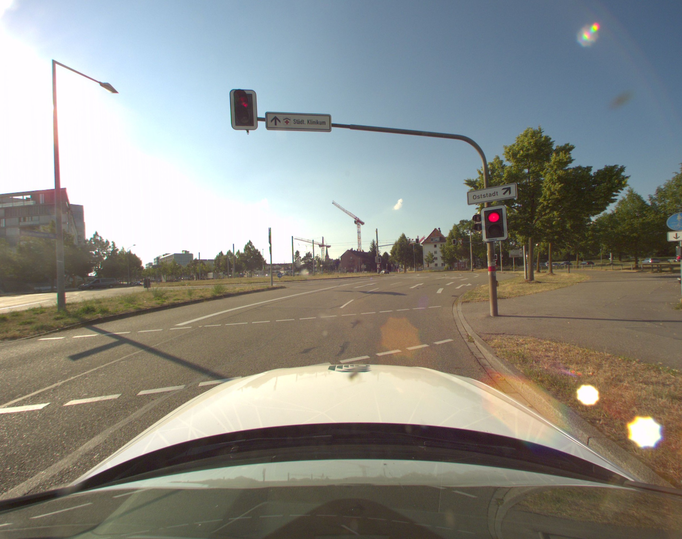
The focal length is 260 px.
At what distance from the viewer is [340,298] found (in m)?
13.6

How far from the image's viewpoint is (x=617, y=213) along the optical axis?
28.5 meters

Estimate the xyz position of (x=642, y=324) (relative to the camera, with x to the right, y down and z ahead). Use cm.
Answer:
(646, 121, 556)

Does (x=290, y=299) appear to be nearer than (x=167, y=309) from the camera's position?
No

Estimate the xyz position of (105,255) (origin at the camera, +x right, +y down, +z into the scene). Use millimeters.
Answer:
(-53815, -2763, 57223)

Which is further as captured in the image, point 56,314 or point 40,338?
point 56,314

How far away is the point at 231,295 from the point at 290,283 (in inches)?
469

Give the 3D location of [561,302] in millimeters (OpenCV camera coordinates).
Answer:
(7528, 1178, 8898)

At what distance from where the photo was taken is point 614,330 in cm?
517

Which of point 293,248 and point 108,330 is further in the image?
point 293,248

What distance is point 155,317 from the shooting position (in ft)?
29.2

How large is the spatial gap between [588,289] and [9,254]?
7189 cm

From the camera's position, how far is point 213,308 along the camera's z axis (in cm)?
1070

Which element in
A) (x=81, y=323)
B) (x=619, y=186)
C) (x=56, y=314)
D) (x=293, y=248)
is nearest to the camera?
(x=81, y=323)

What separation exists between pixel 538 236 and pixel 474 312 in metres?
14.5

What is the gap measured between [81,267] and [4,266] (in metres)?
10.5

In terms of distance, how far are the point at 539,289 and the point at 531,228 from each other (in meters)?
4.97

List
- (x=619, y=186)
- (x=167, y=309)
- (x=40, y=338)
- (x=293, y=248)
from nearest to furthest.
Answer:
1. (x=40, y=338)
2. (x=167, y=309)
3. (x=619, y=186)
4. (x=293, y=248)

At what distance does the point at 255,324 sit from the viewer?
7.25 meters

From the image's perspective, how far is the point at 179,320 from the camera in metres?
8.19

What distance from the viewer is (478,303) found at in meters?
9.96

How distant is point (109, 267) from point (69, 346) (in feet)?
224

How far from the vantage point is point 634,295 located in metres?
9.33
